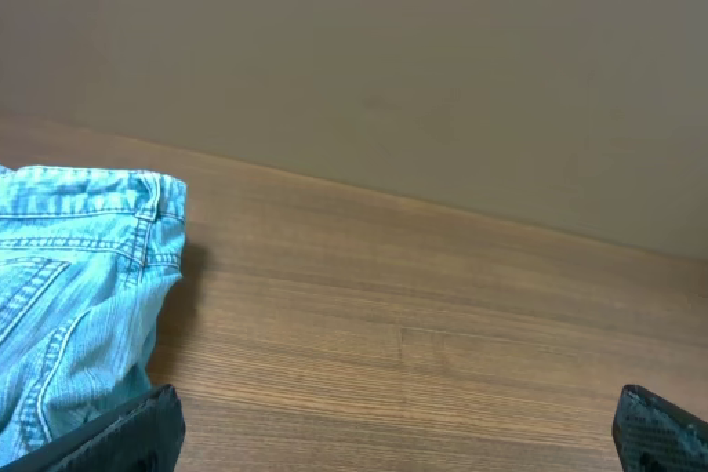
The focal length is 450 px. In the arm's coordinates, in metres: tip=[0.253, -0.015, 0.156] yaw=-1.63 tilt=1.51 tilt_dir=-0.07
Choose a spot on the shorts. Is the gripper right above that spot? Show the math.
Shorts: at (64, 304)
Spot straight below the gripper: below the image
Gap right in the image ≈ -0.168 m
Gap up in the image ≈ 0.139 m
Image right, in the arm's axes = (cos(yaw), sin(yaw)) = (cos(-1.63), sin(-1.63)) = (-0.059, -0.998)
Image up, in the arm's axes = (-sin(yaw), cos(yaw)) = (0.998, -0.059)
Move = gap right × image right + gap up × image up = -0.168 × (-0.059, -0.998) + 0.139 × (0.998, -0.059) = (0.149, 0.159) m
New position = tip + move = (0.253, -0.015) + (0.149, 0.159) = (0.402, 0.144) m
Distance to move = √(0.149² + 0.159²) = 0.218 m
Lined up (within 0.02 m)? 0.218 ≥ 0.02, so no
